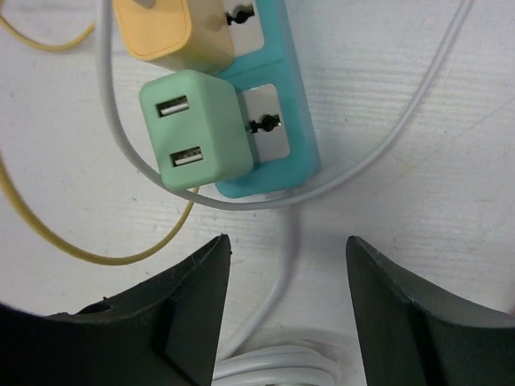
Q: whats the distance gripper tips -> the green adapter at (199, 137)
(in inches) Answer in a sentence.
A: Right now, the green adapter at (199, 137) is 2 inches from the gripper tips.
Q: Are the gripper fingertips closer than 8 inches to the yellow plug at (178, 34)?
A: Yes.
